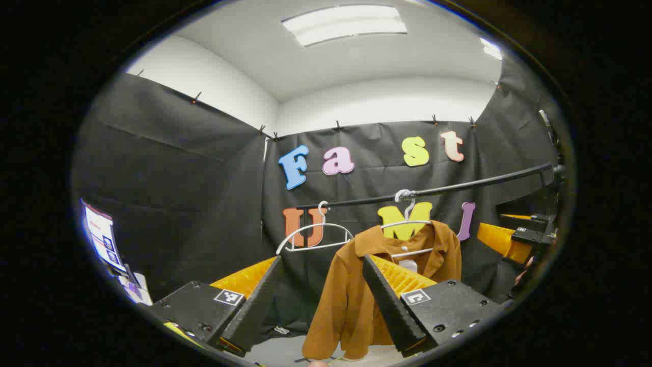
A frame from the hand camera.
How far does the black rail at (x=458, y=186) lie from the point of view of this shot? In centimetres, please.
27.5 centimetres.
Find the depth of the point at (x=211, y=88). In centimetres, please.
115.5 centimetres.
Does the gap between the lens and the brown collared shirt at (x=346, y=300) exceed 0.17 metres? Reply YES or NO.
YES.
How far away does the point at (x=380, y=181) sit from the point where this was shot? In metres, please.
0.937 metres.
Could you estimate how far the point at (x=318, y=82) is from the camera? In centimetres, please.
196.5 centimetres.
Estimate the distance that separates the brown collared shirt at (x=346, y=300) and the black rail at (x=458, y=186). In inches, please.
16.5 inches.
